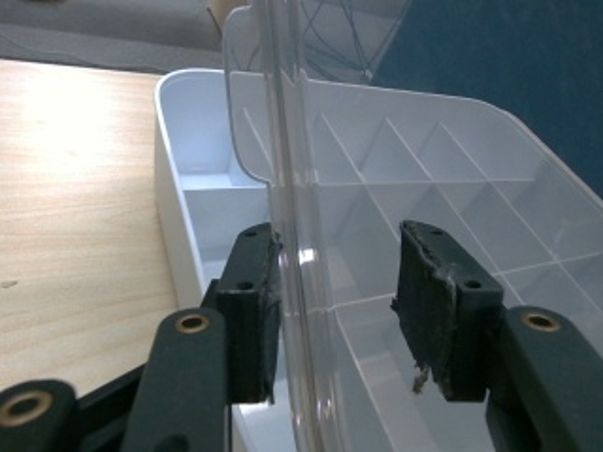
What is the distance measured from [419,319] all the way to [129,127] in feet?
0.949

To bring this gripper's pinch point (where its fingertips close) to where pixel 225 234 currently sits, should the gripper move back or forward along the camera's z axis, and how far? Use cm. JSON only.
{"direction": "forward", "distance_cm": 13.5}

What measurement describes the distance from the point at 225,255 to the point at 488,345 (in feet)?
0.667

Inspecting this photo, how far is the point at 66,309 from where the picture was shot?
0.683ft

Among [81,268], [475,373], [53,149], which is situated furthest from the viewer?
[53,149]

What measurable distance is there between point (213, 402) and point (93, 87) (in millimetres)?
340

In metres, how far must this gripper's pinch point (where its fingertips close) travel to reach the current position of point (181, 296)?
0.129

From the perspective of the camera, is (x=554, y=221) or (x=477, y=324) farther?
(x=554, y=221)

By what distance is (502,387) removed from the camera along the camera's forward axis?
6.7 cm

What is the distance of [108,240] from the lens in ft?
0.795

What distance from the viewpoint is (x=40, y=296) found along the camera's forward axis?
20.8cm

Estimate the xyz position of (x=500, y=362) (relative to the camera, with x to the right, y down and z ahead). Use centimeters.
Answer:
(3.4, 2.3, 6.8)

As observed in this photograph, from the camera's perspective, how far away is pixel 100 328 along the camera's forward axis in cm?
20.8

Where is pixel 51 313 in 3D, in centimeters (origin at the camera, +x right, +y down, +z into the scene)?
(-12.5, 4.4, 20.5)

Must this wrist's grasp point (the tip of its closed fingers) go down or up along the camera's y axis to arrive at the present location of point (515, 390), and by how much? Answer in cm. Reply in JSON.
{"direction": "down", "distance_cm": 1.9}

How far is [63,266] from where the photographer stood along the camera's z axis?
8.75 inches

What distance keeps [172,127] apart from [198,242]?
0.074 metres

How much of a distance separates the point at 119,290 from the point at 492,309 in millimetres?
205

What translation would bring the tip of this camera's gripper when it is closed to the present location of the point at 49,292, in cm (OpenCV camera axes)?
(-14.2, 2.8, 9.8)

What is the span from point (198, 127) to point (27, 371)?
0.536ft

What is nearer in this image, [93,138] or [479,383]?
[479,383]

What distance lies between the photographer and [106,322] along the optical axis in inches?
8.32

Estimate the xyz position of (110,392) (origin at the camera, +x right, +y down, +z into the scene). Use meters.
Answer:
(-0.030, 0.026, 0.063)

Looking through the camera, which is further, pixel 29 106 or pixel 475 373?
pixel 29 106

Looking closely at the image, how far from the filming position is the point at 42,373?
18.6cm

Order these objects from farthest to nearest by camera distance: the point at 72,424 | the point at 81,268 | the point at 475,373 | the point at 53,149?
the point at 53,149
the point at 81,268
the point at 475,373
the point at 72,424

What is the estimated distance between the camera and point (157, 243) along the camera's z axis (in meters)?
0.254
